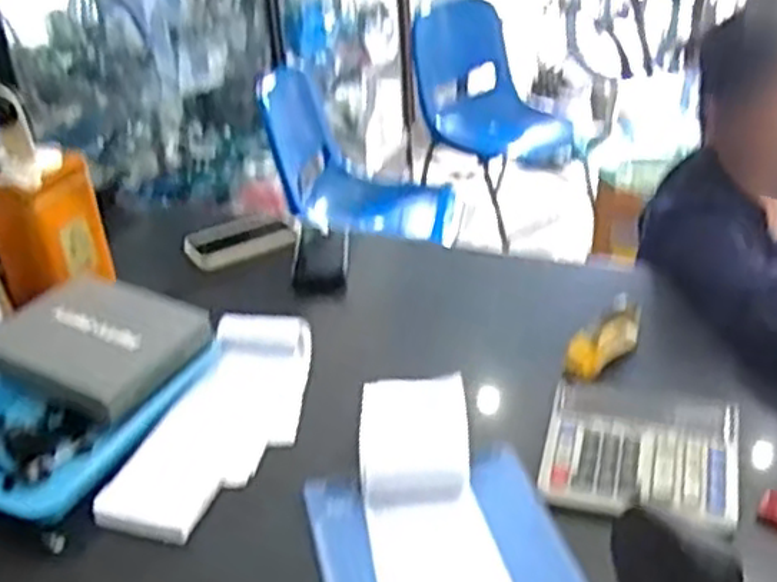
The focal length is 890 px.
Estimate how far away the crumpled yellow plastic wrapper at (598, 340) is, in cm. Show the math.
Endpoints: (564, 372), (639, 315)
Real size: about 11.6 cm
Size in the image = sqrt((639 - 564)^2 + (372 - 315)^2) = 94 px
Depth = focal length * real size / size in the image = 890 * 11.6 / 94 = 109.8 cm
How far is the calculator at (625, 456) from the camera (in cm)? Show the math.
Endpoints: (545, 440), (739, 469)
Real size: about 20.3 cm
Size in the image = sqrt((739 - 545)^2 + (469 - 440)^2) = 196 px
Depth = focal length * real size / size in the image = 890 * 20.3 / 196 = 92.2 cm
